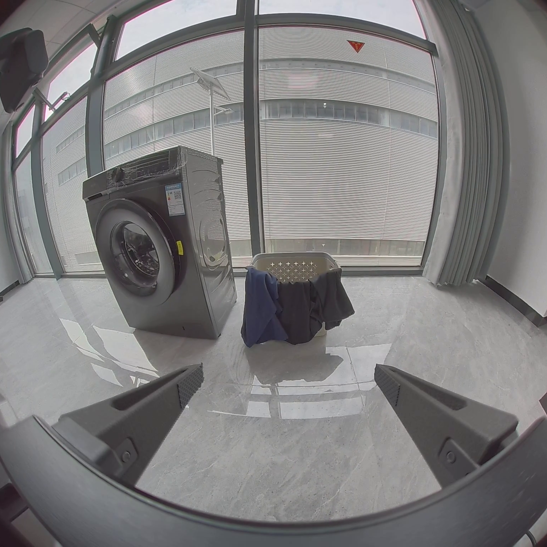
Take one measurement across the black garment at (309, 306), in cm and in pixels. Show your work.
Physical size: about 28.9 cm
Endpoints: (278, 317), (346, 295)
Size in pixels = sqrt((346 - 278)^2 + (317 - 295)^2) = 71 px
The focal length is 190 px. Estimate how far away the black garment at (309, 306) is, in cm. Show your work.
Distance from the camera = focal length * physical size / size in pixels = 190 * 28.9 / 71 = 77.3 cm
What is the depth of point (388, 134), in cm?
105.1
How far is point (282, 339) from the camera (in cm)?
76.7
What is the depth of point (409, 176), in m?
1.180
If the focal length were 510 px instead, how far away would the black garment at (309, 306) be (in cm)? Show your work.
Distance from the camera = focal length * physical size / size in pixels = 510 * 28.9 / 71 = 207.6 cm
